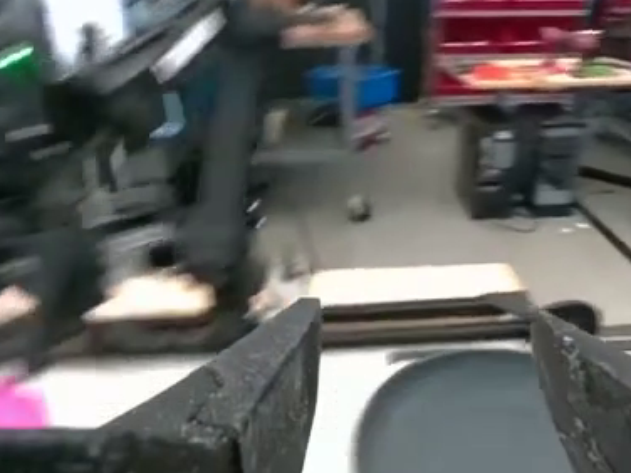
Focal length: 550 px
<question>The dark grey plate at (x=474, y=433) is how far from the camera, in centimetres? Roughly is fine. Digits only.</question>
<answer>51</answer>
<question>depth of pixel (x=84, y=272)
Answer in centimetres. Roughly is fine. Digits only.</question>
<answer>32</answer>
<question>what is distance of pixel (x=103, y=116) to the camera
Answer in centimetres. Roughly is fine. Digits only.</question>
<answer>42</answer>
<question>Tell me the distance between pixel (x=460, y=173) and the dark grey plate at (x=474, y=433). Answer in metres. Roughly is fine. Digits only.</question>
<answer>2.60</answer>
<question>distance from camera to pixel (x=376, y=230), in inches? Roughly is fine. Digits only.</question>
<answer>107</answer>
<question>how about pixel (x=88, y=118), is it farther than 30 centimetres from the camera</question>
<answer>yes</answer>
